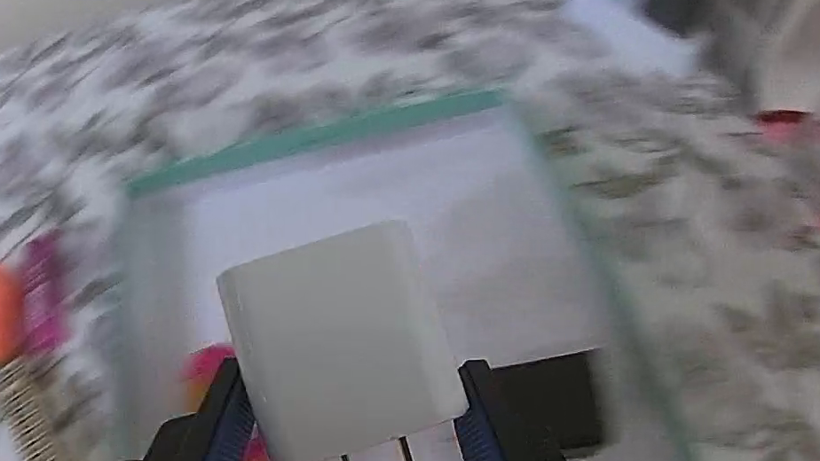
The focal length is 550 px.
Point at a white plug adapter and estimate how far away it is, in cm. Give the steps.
Location: (339, 318)
Edge pixels: (252, 405), (449, 344)
Apparent size = sqrt((449 - 252)**2 + (405 - 344)**2) = 206 px
Real size ~ 4.0 cm
Distance from the camera = focal length * real size / apparent size = 550 * 4.0 / 206 = 10.7 cm
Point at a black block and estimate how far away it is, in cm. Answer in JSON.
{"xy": [552, 389], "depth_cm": 20.2}
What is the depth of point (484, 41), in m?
0.384
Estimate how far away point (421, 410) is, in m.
0.099
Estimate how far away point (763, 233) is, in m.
0.261
